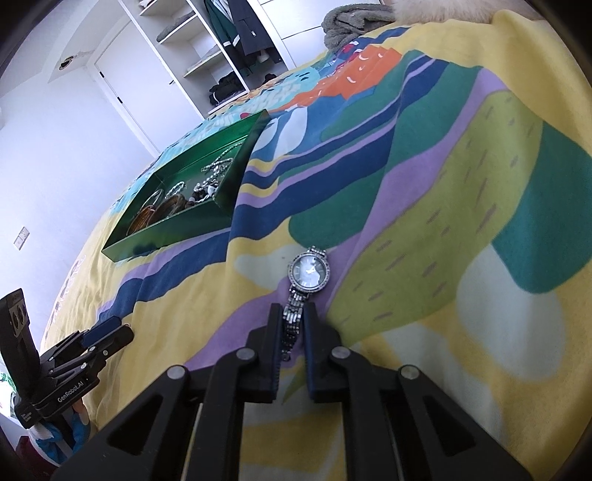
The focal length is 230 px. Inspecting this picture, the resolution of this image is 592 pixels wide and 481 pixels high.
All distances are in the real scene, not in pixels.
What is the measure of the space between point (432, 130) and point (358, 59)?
258 mm

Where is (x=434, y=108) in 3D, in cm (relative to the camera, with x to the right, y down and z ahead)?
(9.0, -9.0, 10.3)

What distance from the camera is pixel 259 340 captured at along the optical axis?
8.7 cm

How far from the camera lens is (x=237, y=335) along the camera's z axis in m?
0.120

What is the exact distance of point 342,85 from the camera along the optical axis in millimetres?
236

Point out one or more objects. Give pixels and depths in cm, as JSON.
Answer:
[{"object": "watch", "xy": [308, 273], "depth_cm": 12.1}]

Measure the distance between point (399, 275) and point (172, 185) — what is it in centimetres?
41.9

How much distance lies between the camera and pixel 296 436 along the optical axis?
71 mm

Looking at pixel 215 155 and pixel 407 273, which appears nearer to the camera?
pixel 407 273

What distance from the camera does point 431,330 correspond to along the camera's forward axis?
67mm

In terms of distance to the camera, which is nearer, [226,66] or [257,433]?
[257,433]

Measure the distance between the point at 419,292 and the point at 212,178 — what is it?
27.7cm

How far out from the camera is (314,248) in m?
0.129

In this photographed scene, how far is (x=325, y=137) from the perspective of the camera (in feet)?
0.634

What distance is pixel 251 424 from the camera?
80 millimetres

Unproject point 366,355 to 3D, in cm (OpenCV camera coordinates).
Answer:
(2.9, 4.2, 7.9)

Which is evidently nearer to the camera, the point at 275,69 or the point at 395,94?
the point at 395,94

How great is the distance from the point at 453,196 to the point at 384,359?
0.076 m
